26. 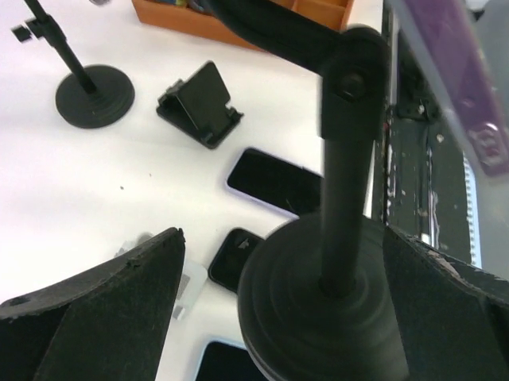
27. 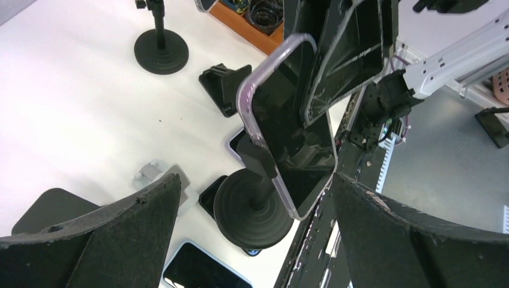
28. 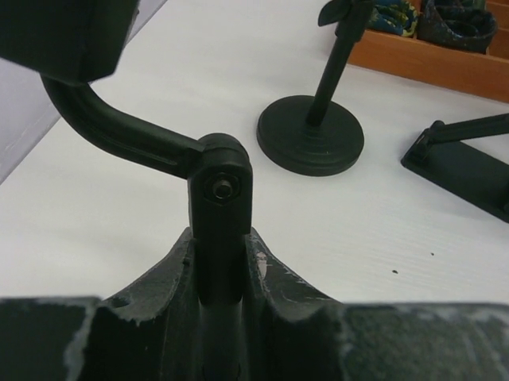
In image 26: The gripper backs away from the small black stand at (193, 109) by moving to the right.
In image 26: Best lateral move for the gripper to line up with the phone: left.
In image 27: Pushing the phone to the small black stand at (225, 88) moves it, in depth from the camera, farther
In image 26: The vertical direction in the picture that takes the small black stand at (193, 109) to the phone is down.
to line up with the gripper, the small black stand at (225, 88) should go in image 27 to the right.
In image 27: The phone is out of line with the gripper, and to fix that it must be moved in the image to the left.
